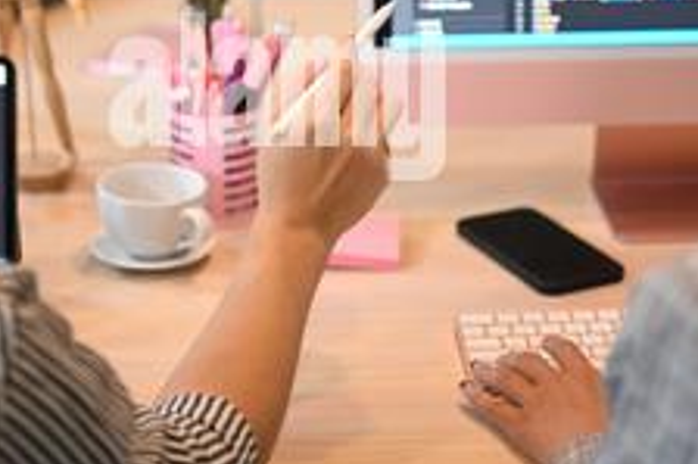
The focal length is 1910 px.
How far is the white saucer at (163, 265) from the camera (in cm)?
166.3
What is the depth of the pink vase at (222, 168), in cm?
176.0
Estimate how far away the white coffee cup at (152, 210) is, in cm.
166.9
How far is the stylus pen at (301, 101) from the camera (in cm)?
147.9
